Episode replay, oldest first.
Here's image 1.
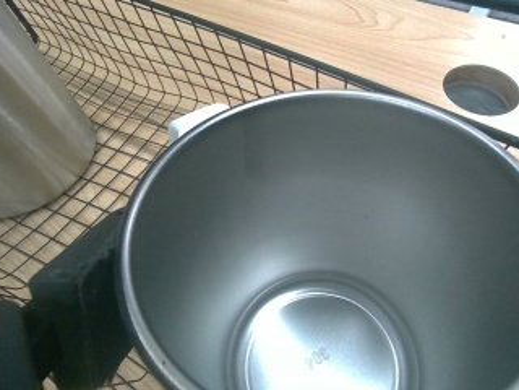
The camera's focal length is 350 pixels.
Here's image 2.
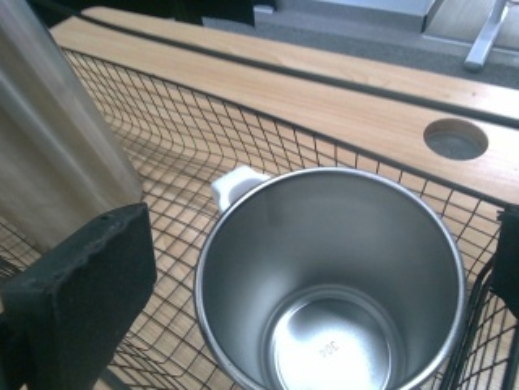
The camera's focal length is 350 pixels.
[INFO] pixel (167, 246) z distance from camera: 10.0 inches
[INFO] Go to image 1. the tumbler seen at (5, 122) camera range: 7.2 inches
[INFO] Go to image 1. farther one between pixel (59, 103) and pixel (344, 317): Pixel (59, 103)
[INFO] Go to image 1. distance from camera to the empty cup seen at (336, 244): 4.4 inches
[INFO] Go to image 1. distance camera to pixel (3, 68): 6.7 inches
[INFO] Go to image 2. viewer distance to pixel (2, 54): 7.0 inches
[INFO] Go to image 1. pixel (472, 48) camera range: 9.8 inches
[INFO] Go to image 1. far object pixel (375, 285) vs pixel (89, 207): Pixel (89, 207)
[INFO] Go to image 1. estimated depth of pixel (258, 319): 4.4 inches
